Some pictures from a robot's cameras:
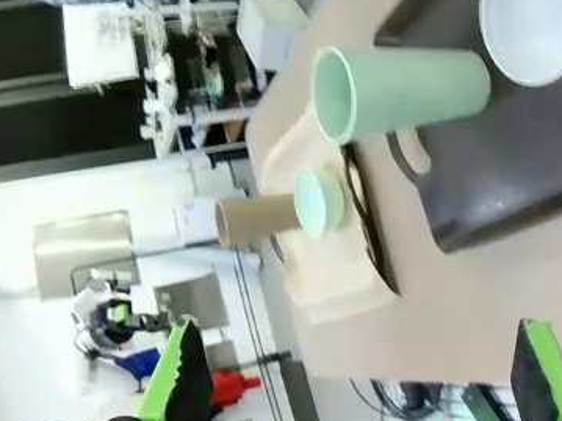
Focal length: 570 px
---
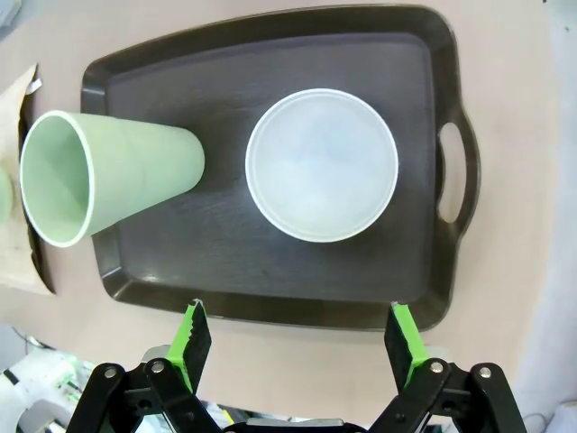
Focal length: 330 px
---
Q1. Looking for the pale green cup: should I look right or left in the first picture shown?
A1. right

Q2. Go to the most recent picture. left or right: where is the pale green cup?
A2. left

